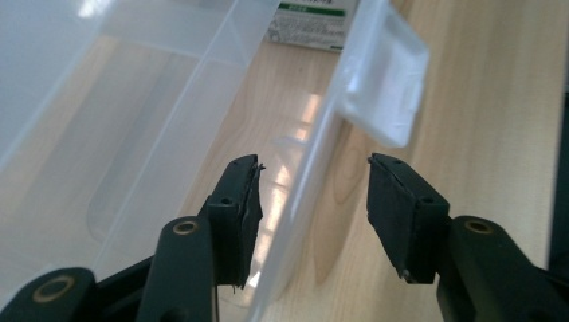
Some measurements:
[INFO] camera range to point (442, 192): 20.1 centimetres
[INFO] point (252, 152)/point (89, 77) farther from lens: point (89, 77)
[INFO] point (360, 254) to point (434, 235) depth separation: 12.4 centimetres
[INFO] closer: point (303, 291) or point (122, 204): point (303, 291)
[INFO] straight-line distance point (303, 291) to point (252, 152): 10.8 centimetres
